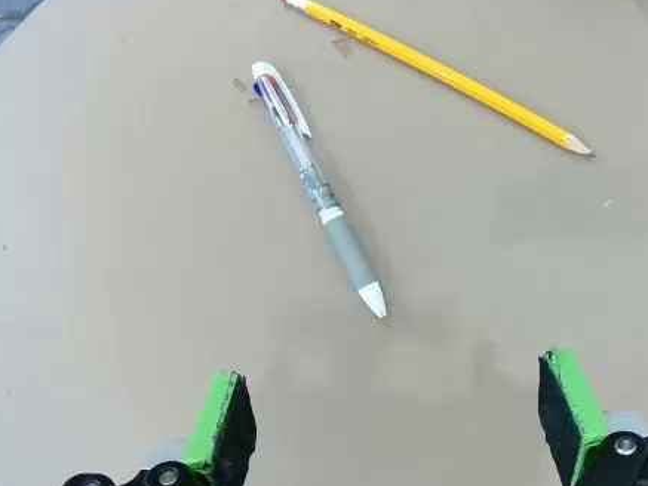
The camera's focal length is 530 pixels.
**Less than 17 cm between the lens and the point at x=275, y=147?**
No.

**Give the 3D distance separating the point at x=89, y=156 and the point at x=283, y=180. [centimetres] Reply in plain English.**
Between the point at x=89, y=156 and the point at x=283, y=180, the distance is 12.5 cm.

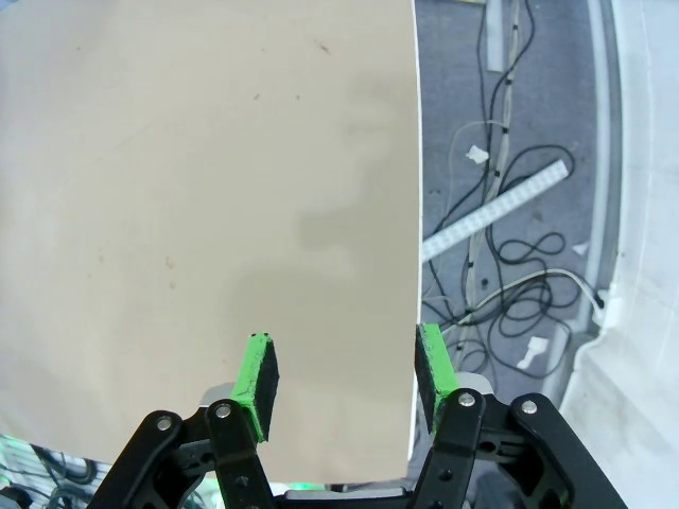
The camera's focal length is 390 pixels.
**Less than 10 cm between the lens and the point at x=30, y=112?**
No.

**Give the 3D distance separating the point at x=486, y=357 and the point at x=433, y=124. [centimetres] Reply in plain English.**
Between the point at x=486, y=357 and the point at x=433, y=124, the distance is 75.6 cm.

